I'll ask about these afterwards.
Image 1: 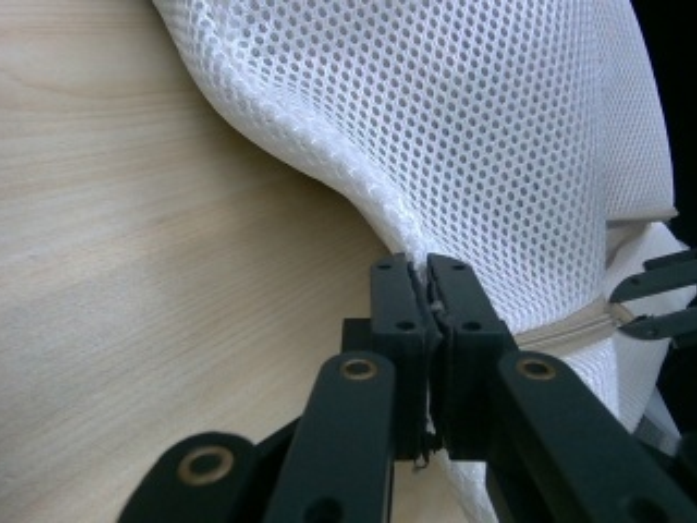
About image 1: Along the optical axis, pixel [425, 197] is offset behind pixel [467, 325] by 0.100 m.
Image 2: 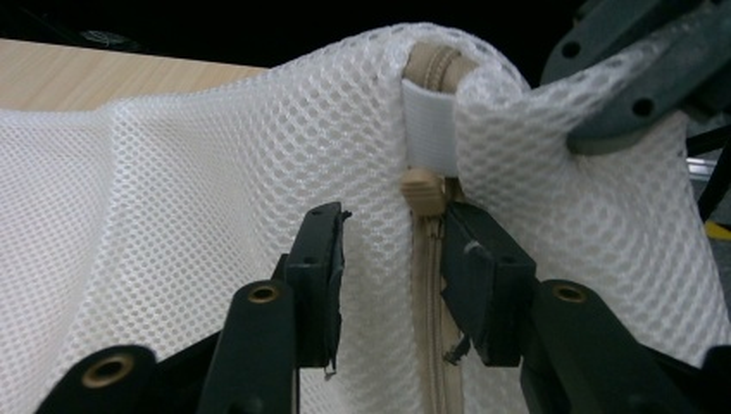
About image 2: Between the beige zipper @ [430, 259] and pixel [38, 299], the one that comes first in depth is the beige zipper @ [430, 259].
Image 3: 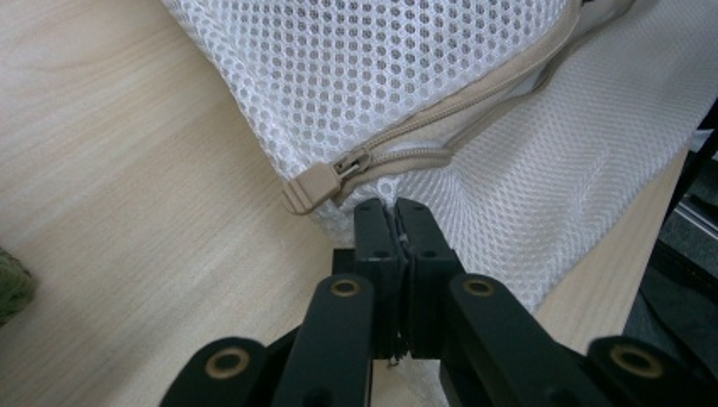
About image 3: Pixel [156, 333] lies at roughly 0.121 m from the camera.
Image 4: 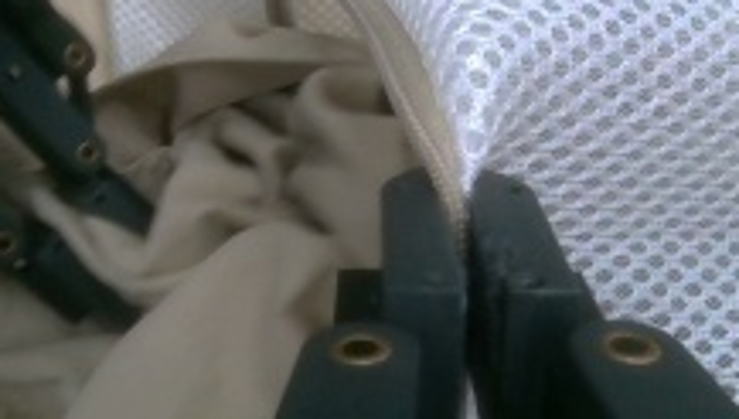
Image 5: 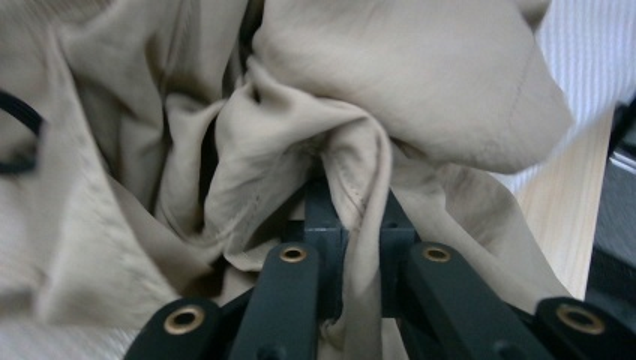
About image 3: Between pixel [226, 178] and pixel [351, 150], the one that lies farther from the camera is pixel [226, 178].
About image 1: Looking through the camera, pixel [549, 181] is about 0.182 m away.
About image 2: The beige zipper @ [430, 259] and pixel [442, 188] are 0.028 m apart.
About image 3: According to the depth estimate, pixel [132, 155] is 0.146 m from the camera.
